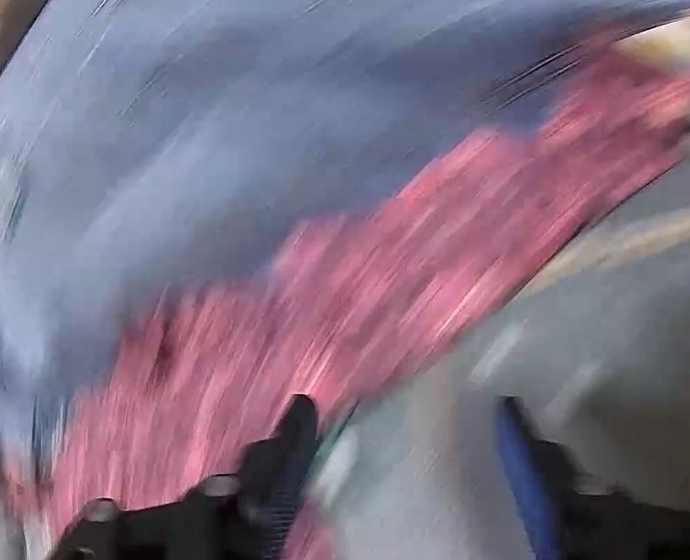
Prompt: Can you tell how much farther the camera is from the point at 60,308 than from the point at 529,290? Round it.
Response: About 0.26 m

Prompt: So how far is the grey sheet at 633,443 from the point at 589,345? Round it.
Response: About 0.05 m

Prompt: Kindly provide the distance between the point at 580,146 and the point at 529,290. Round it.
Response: About 0.12 m

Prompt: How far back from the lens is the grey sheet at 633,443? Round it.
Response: About 0.13 m

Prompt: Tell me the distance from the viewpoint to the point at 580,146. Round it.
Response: About 0.24 m

